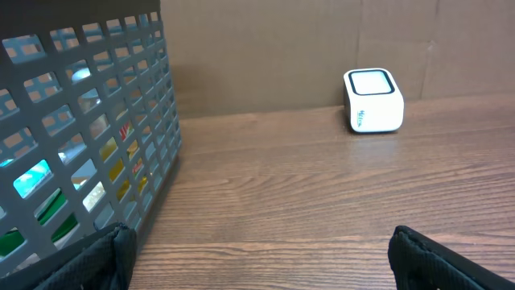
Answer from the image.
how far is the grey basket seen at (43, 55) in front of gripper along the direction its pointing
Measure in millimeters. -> 101
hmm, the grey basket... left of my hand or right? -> left
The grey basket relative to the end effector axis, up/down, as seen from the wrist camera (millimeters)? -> 51 up
